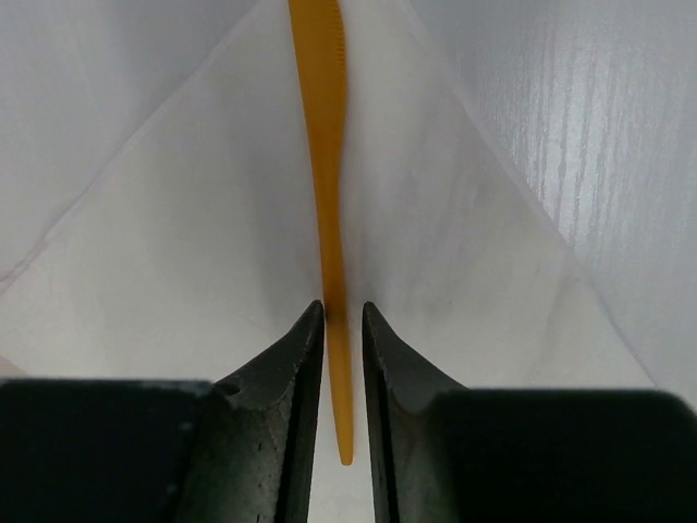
### How far does point [334, 148] lie from the point of view of this shot?
1. 12.9 cm 2. 49.7 cm 3. 25.4 cm
1. 12.9 cm

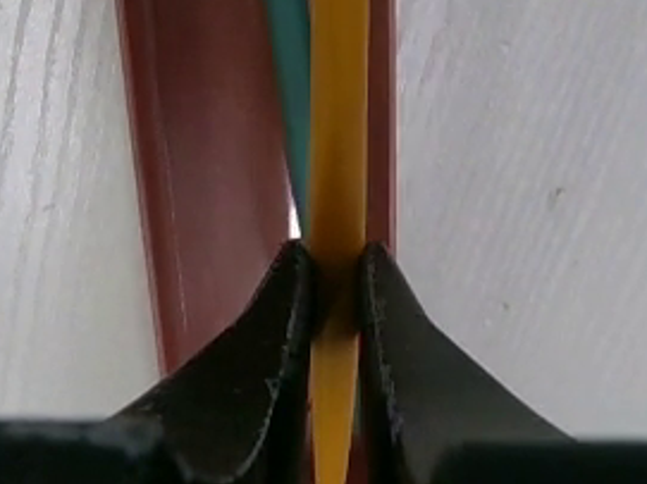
### How far does point [617, 89] lie from the point of view of this shot?
1. 53.2 cm 2. 19.3 cm 3. 32.1 cm
2. 19.3 cm

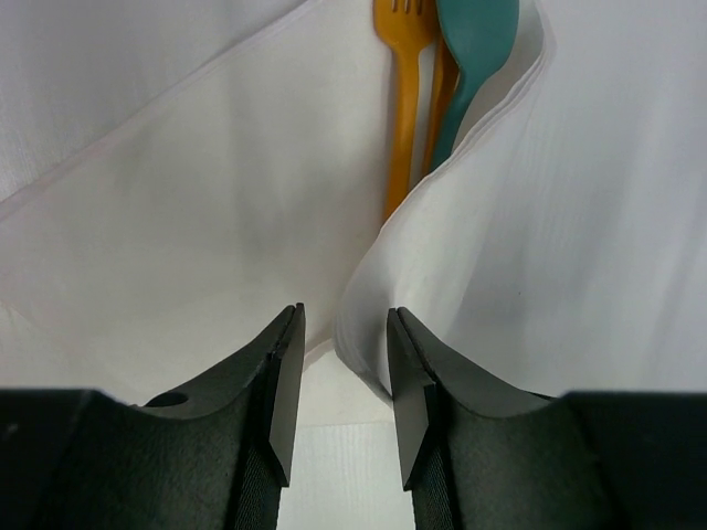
### How far does point [492, 66] lie from the point of view of this shot?
1. 15.4 cm 2. 30.4 cm
1. 15.4 cm

